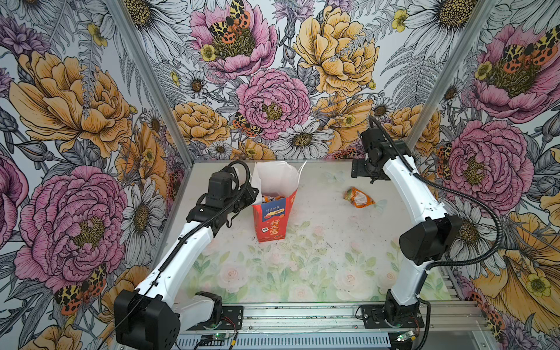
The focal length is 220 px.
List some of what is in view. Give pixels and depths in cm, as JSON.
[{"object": "small circuit board", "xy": [402, 337], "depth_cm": 72.5}, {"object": "green circuit board", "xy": [218, 337], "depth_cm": 71.9}]
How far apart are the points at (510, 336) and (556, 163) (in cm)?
52.7
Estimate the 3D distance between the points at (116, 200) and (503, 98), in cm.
128.3
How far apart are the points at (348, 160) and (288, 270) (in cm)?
72.7
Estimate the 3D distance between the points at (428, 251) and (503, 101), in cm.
56.0
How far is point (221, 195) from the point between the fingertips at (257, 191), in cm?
21.7
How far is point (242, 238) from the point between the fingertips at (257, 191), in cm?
26.8
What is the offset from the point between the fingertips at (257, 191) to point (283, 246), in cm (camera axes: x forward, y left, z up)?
12.4, -8.9, -23.2
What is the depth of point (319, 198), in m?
1.091
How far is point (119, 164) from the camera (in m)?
0.749
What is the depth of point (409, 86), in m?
0.955
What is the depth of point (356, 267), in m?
0.872
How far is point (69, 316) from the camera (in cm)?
57.9
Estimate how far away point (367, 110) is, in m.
1.045
